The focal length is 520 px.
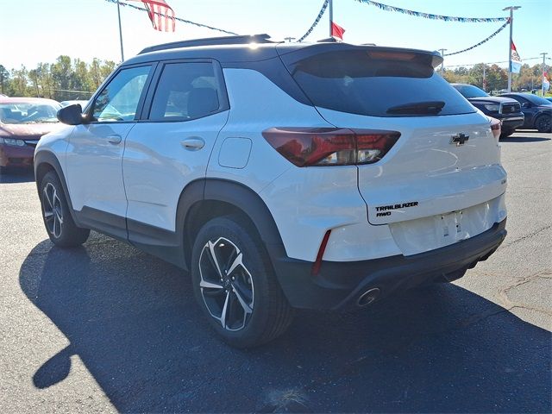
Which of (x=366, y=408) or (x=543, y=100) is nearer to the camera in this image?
(x=366, y=408)

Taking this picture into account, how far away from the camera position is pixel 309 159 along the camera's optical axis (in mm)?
2625

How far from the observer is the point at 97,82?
78.6 meters

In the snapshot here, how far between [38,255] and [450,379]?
4.02 m

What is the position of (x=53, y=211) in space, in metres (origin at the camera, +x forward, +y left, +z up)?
(5.32, 2.27, -0.05)

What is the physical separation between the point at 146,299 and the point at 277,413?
1751mm

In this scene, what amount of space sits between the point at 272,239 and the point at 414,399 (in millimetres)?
1077

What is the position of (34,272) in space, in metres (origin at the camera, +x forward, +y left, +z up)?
(4.59, 2.12, -0.58)

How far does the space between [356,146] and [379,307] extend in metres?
1.54

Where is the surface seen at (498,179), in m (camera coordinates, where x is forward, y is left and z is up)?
(3.34, -1.42, 0.17)

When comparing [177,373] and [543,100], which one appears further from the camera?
[543,100]

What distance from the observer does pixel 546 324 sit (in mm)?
3387

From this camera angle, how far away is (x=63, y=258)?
5012mm

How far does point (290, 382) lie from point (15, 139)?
9.39m

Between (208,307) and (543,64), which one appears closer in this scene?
(208,307)

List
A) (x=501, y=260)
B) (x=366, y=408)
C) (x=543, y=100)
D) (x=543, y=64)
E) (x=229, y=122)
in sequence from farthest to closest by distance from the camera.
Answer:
(x=543, y=64), (x=543, y=100), (x=501, y=260), (x=229, y=122), (x=366, y=408)

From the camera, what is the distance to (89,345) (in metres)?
3.25

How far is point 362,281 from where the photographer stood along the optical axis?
8.62 ft

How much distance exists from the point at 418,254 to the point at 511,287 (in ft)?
5.47

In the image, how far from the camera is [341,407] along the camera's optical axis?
2.57 metres

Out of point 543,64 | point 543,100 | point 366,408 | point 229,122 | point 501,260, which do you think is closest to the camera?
point 366,408

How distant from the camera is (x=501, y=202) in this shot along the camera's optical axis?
3438 mm

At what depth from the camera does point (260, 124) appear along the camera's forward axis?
2873mm
